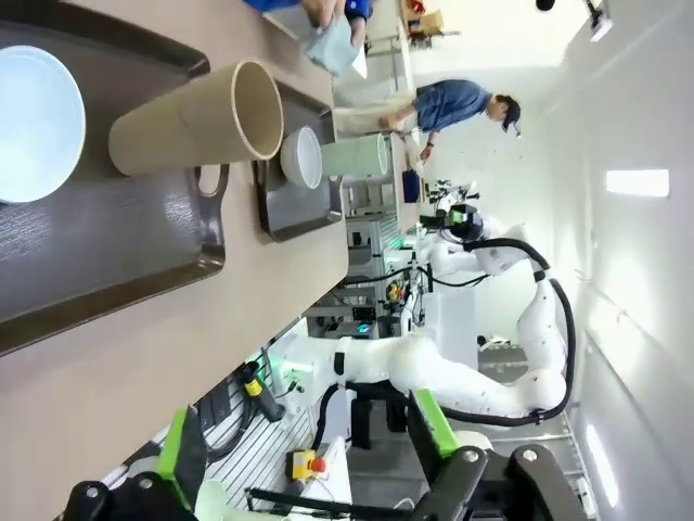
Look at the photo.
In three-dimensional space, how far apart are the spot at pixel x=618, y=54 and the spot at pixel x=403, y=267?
9.2 ft
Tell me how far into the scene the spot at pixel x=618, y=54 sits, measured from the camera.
8.1 ft
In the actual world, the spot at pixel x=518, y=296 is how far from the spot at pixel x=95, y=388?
14.7 ft
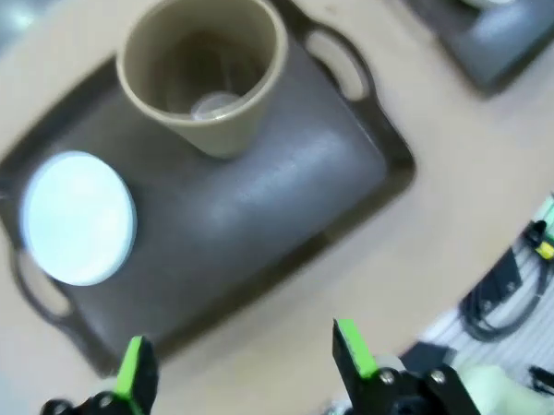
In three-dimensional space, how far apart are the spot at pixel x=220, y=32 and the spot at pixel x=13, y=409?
1.7 ft
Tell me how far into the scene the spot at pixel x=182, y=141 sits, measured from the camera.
1.0 ft
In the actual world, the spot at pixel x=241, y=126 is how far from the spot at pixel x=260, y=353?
0.8 ft
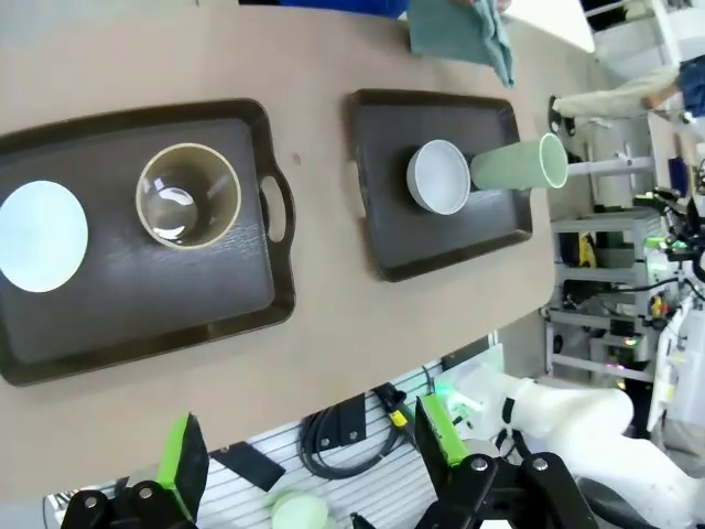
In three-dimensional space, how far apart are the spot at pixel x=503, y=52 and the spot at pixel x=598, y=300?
7.1 ft
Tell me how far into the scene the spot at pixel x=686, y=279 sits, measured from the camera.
5.6 ft
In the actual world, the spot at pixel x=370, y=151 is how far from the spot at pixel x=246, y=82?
0.7 ft
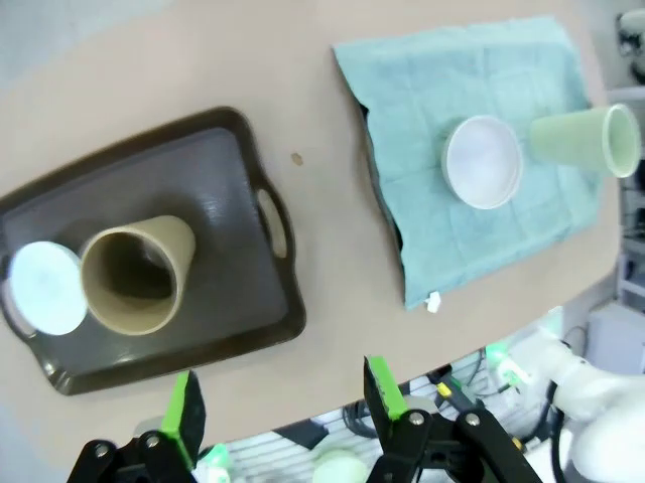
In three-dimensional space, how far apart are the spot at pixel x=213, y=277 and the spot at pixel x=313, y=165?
0.6 ft
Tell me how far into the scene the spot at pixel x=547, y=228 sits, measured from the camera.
1.6 ft
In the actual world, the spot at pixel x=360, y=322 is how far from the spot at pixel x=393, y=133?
0.8 ft
